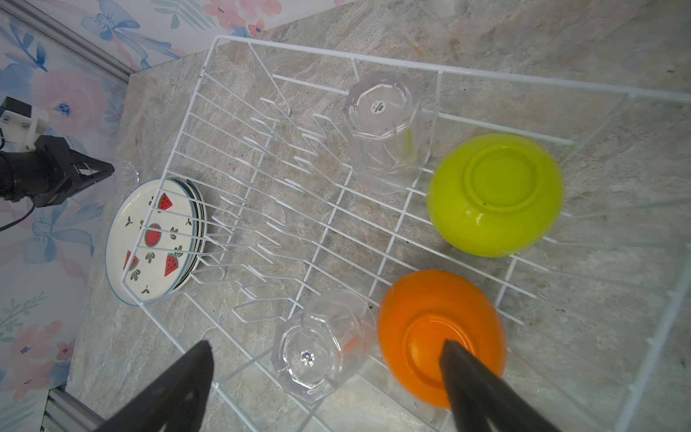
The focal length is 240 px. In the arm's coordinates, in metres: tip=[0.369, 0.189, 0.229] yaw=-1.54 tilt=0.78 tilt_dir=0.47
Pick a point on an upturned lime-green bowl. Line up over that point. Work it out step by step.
Upturned lime-green bowl: at (495, 195)
Where the gripper would land: (388, 305)
Gap right in the image ≈ 0.095 m
Gap up in the image ≈ 0.085 m
Image right, in the arm's axes = (cos(yaw), sin(yaw)) = (cos(-1.54), sin(-1.54)) = (0.031, -1.000)
Image up, in the arm's axes = (-sin(yaw), cos(yaw)) = (1.000, 0.031)
Move = gap right × image right + gap up × image up = 0.095 × (0.031, -1.000) + 0.085 × (1.000, 0.031) = (0.088, -0.092) m
Goal = tip + move = (0.369, 0.189) + (0.088, -0.092) = (0.457, 0.097) m
Distance to move = √(0.088² + (-0.092)²) = 0.127 m
Already lined up (within 0.02 m)? 0.127 ≥ 0.02, so no
